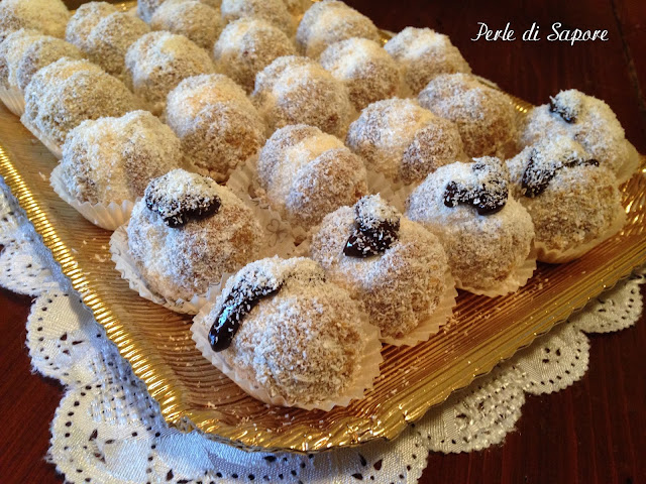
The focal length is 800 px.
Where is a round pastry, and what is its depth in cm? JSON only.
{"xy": [291, 336], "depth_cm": 21.8}
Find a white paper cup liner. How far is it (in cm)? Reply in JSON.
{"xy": [263, 395], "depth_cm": 22.5}
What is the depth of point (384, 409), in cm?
22.6
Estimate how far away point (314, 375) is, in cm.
21.8
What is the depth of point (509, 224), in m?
0.257
